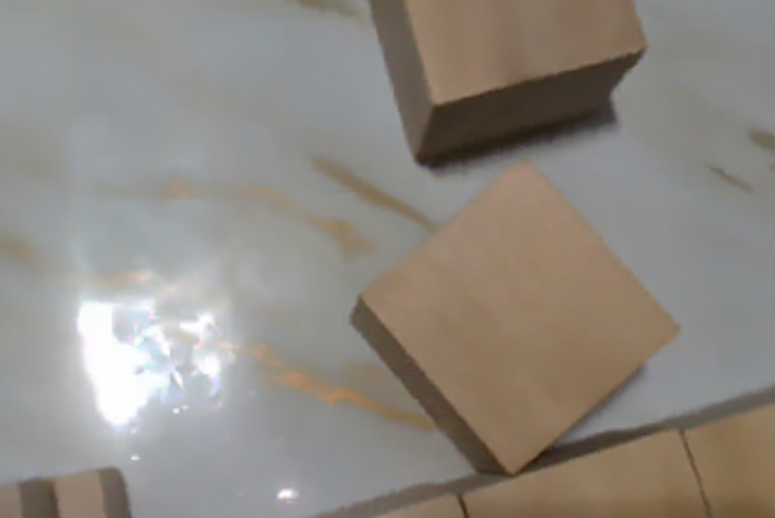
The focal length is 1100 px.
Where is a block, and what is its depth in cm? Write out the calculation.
Position in the image: (511, 319)
Endpoints: (437, 234), (588, 411)
Size in the image = √((588 − 437)² + (411 − 234)²) = 233 px
Real size ≈ 5.9 cm
Depth = focal length × real size ÷ size in the image = 1100 × 5.9 ÷ 233 = 27.9 cm
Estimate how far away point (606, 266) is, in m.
0.282
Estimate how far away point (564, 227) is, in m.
0.283
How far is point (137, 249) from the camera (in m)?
0.341
